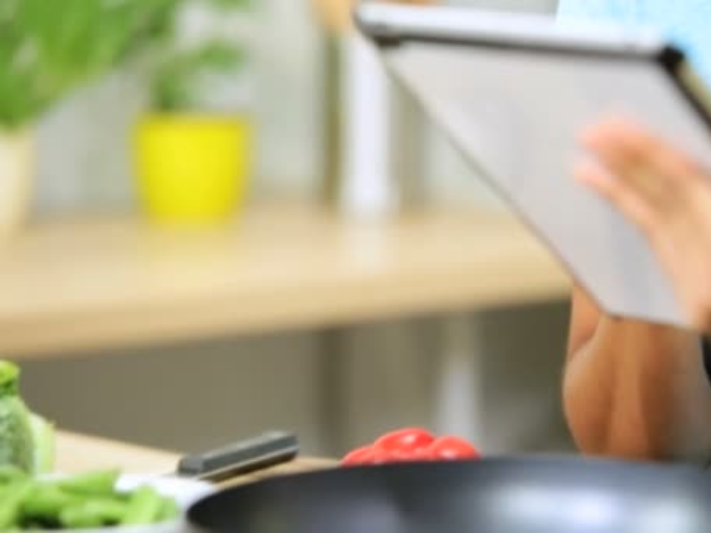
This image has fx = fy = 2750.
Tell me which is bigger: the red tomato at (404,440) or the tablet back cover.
the tablet back cover

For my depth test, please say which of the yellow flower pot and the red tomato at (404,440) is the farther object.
the yellow flower pot

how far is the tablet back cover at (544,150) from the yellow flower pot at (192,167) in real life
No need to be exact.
2.1 m

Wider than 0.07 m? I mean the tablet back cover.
yep

